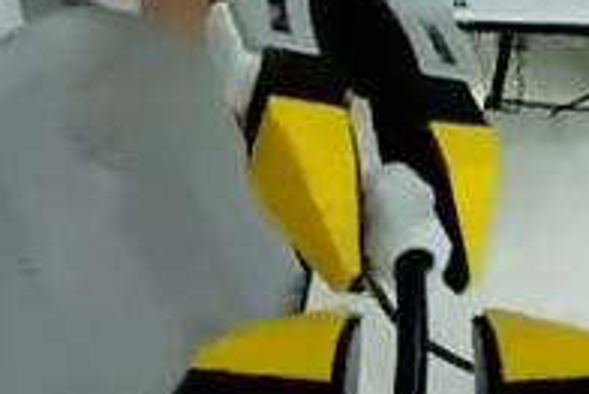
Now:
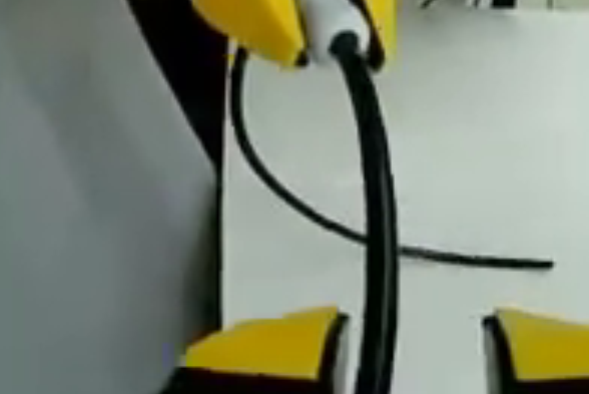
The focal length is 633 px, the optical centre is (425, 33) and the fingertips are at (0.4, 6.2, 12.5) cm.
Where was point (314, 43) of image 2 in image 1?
[374, 264]
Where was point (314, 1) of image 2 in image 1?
[383, 204]
